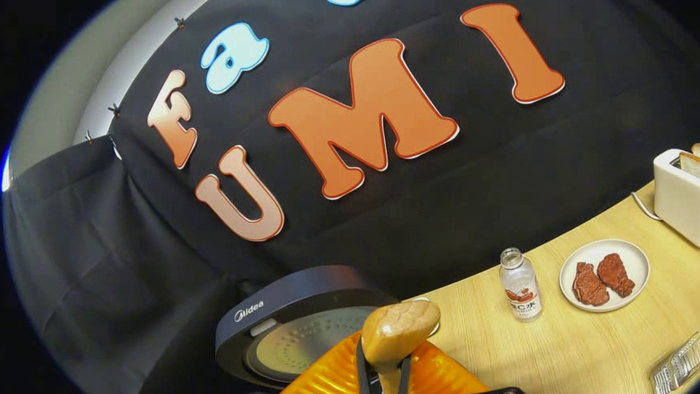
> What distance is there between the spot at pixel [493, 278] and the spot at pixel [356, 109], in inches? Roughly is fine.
23
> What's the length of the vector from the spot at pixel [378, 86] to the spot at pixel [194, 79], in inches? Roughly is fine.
24
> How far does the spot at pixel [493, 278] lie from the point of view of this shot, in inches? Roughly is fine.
22
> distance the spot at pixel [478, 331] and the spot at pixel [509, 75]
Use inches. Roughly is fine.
26
